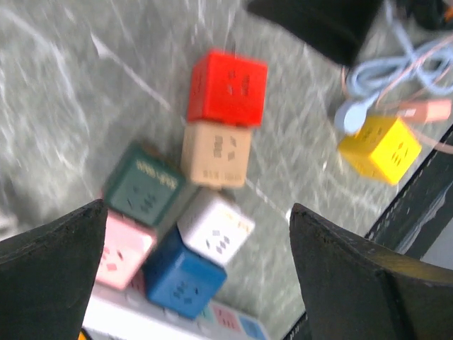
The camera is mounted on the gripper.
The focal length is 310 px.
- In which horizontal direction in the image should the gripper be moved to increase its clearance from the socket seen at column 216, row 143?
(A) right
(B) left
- B
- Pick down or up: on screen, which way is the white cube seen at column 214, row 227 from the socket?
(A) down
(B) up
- A
